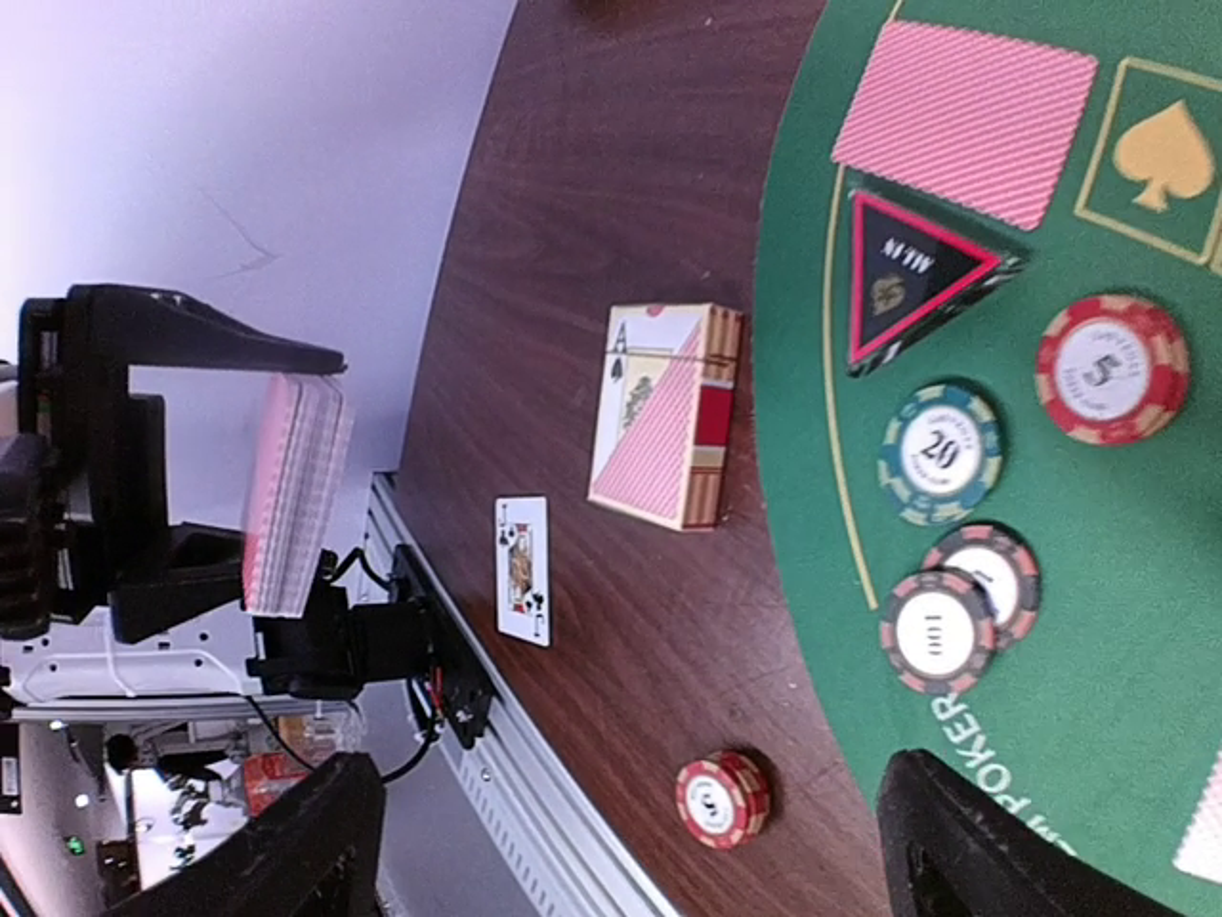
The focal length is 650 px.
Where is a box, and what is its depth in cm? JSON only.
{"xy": [669, 354], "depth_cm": 26.4}
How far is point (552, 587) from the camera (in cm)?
36.5
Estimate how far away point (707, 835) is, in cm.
23.5
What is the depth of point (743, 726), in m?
0.25
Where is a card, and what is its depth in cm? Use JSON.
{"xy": [524, 593], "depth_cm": 39.1}
